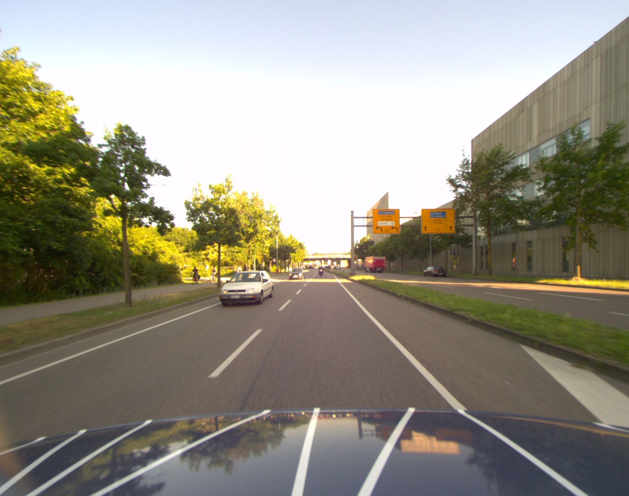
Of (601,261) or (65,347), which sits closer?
(65,347)

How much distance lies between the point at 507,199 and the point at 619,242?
916 centimetres

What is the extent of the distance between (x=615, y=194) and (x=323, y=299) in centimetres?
2299

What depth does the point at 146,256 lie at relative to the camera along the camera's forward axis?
1112 inches

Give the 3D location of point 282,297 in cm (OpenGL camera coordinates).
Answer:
(-166, -266, -1459)

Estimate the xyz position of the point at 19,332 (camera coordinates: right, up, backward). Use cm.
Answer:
(-761, -220, -715)

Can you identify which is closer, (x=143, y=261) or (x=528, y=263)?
(x=143, y=261)

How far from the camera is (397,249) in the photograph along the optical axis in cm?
5928

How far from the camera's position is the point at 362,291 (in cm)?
1676

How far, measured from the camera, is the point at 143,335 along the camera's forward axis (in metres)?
7.12

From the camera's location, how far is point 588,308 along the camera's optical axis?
9990 millimetres

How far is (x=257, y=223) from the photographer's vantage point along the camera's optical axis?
28.6 m

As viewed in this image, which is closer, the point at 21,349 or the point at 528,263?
the point at 21,349

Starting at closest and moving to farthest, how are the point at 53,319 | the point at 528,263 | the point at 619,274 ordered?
1. the point at 53,319
2. the point at 619,274
3. the point at 528,263

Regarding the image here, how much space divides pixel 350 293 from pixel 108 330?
11.6 meters

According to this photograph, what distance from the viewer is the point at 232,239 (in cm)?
2041

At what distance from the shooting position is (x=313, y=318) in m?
8.71

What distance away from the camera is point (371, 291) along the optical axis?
16637 millimetres

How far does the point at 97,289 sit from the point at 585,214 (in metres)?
38.3

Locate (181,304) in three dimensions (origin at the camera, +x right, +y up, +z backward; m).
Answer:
(-5.63, -2.42, -11.78)

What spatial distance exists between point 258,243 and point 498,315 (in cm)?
2536

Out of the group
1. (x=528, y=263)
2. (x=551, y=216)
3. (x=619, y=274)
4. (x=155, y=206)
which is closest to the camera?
(x=155, y=206)

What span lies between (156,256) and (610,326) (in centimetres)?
3193
